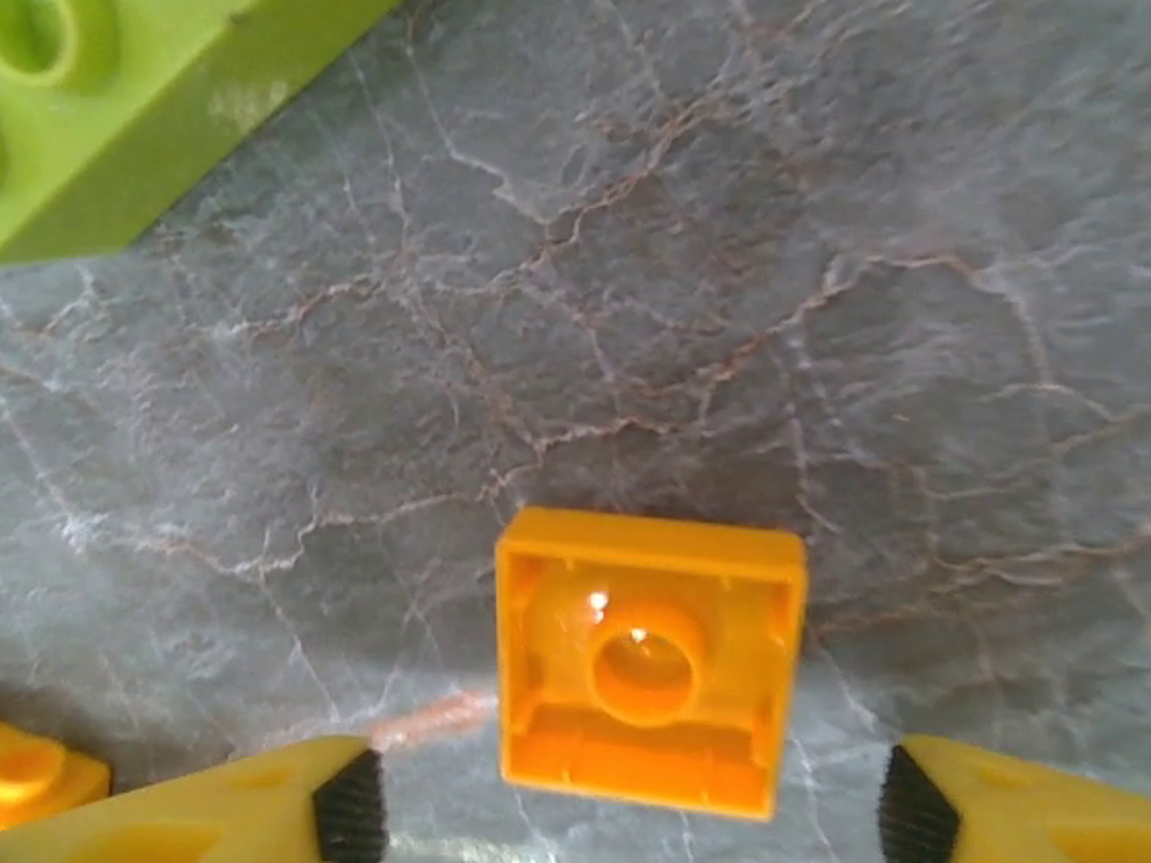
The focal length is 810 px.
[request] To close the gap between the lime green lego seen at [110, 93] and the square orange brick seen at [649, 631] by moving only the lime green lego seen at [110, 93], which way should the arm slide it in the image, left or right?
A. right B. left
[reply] A
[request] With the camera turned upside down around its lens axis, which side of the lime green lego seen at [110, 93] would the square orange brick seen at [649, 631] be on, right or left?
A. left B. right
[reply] A
